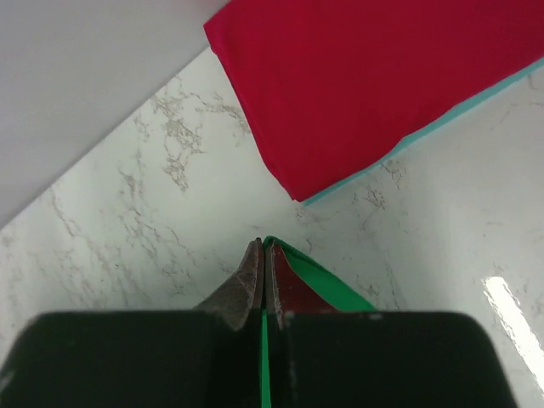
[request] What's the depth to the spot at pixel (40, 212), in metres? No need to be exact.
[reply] 0.54 metres
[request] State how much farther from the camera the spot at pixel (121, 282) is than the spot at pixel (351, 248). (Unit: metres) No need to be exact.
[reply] 0.14 metres
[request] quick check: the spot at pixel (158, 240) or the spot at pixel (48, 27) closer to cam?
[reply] the spot at pixel (48, 27)
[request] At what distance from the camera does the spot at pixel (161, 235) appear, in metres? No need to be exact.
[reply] 0.40 metres
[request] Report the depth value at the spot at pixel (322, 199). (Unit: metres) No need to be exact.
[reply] 0.31 metres
